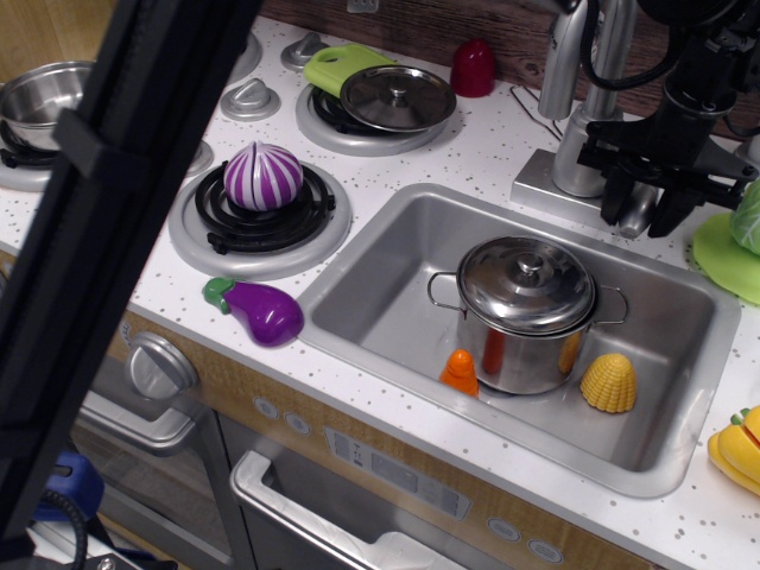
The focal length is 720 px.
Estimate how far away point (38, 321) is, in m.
0.162
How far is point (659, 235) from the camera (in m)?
0.481
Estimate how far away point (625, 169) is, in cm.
45.2
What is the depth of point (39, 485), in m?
0.186
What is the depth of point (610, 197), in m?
0.470
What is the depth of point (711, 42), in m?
0.378
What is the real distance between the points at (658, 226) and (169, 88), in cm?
40.4
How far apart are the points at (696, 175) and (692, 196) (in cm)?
1.3
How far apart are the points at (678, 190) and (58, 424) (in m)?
0.393
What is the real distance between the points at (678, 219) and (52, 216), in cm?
40.3
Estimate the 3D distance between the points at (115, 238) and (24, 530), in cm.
8.8
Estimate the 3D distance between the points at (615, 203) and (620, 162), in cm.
3.0
